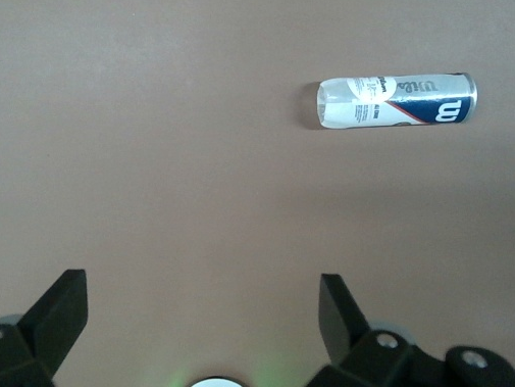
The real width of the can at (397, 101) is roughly 2.8 inches.
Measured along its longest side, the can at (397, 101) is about 8.9 inches.
